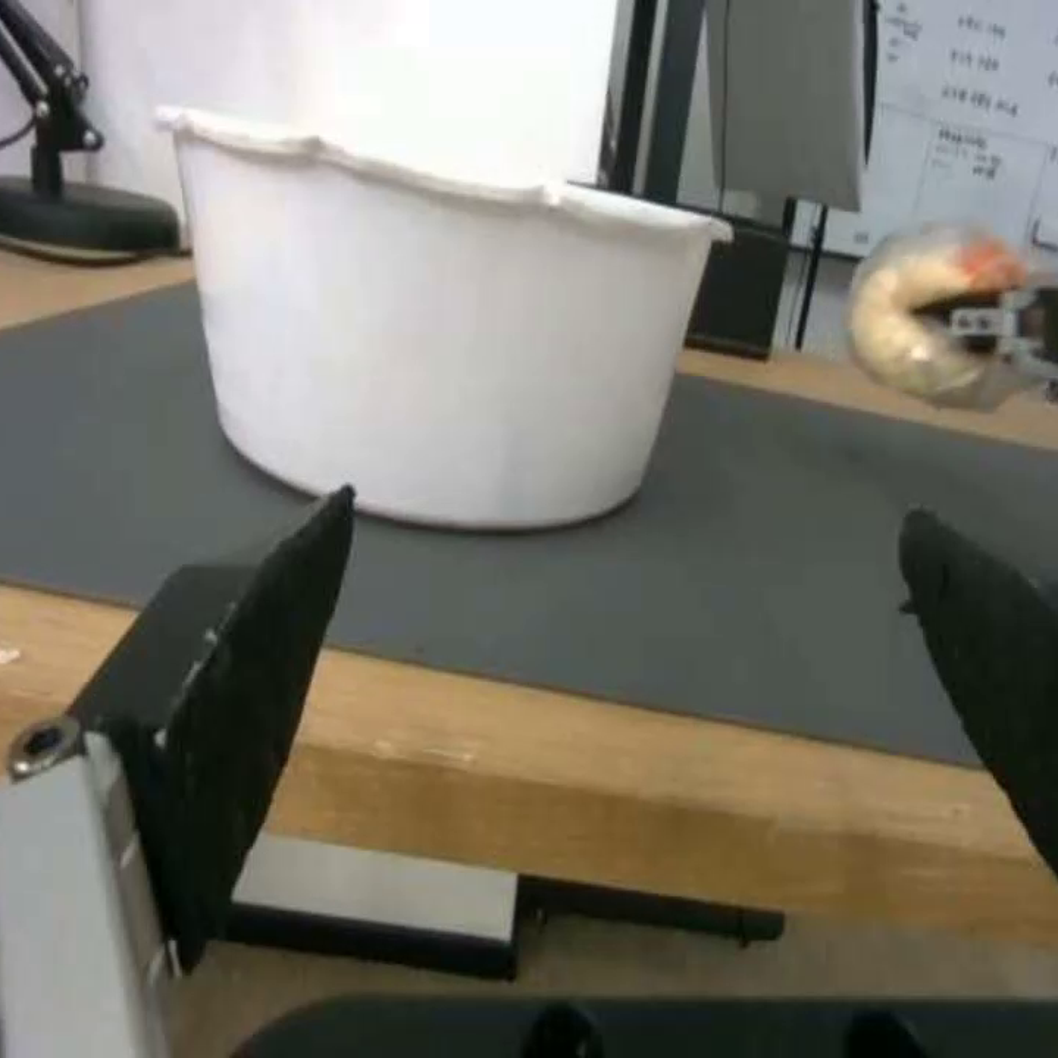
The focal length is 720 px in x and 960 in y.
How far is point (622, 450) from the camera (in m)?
0.299
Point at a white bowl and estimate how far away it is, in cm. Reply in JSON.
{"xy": [450, 343], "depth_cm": 23.8}
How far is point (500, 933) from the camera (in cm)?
116.8
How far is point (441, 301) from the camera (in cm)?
23.1
